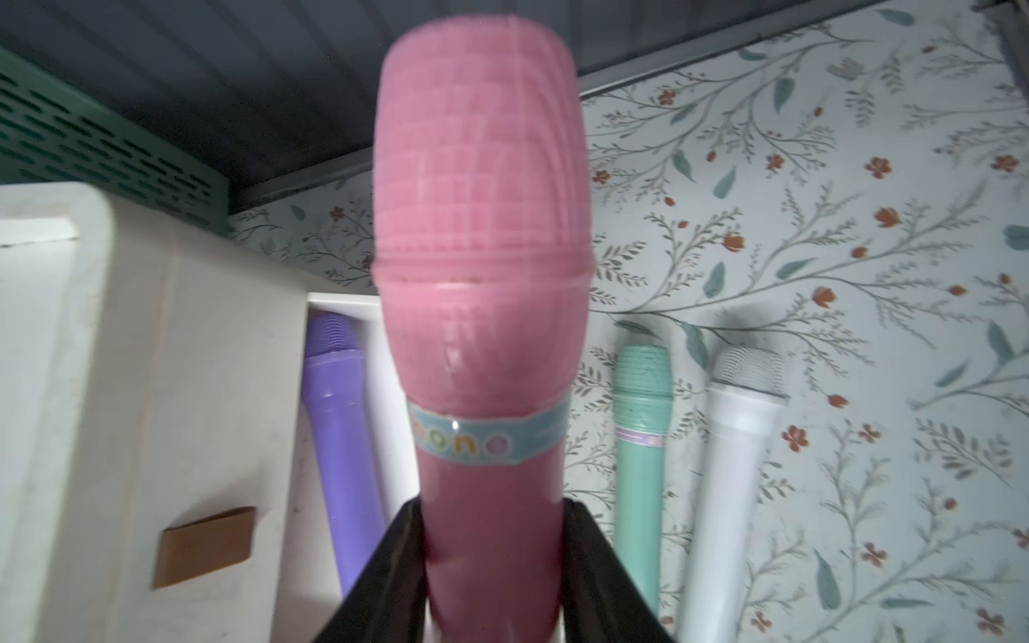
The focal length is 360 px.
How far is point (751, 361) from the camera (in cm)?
25.3
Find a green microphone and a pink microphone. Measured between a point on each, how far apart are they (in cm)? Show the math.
Green microphone: pixel (645, 367), depth: about 27.1 cm
Pink microphone: pixel (484, 258), depth: about 5.9 cm
Gap in the image plane: about 12.1 cm
Depth gap = 27.1 - 5.9 = 21.2 cm
Straight-line distance = sqrt(gap in the image plane^2 + depth gap^2) = sqrt(12.1^2 + 21.2^2) = 24.4 cm
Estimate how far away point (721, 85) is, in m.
0.34
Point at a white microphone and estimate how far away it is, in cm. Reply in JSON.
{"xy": [748, 398], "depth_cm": 24.7}
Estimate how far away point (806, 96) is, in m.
0.31
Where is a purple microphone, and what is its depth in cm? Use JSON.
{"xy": [334, 365], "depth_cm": 23.8}
